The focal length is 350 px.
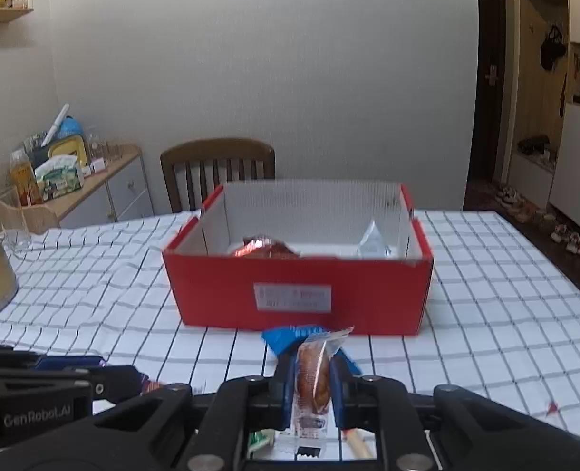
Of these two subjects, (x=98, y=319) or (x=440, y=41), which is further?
(x=440, y=41)

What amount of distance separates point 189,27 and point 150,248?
0.89m

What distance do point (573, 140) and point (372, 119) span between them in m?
1.67

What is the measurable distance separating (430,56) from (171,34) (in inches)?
35.15

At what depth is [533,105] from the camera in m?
2.31

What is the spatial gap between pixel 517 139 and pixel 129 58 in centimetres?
285.1

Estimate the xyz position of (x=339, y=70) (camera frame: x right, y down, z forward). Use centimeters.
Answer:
(16.0, -56.9, 111.3)

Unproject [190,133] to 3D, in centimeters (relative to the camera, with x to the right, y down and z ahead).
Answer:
(-36.0, -37.3, 121.3)

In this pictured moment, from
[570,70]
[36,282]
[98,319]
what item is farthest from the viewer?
[570,70]

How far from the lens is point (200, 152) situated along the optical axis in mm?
1203

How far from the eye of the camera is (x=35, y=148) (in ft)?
3.02

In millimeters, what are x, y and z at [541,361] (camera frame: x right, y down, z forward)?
(277, 131, 300)

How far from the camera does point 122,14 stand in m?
0.99

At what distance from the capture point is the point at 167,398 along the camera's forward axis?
79 mm

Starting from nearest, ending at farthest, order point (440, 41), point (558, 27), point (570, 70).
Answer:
point (440, 41) < point (570, 70) < point (558, 27)

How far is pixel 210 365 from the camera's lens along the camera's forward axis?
34.6cm

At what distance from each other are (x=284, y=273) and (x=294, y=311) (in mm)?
49

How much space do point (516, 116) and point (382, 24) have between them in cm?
208.1

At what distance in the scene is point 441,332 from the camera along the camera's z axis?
0.36 metres

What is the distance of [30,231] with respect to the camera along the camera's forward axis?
69.4 centimetres

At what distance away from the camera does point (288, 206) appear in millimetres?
527

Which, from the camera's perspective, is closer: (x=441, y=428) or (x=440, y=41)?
(x=441, y=428)

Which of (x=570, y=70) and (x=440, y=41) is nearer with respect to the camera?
(x=440, y=41)
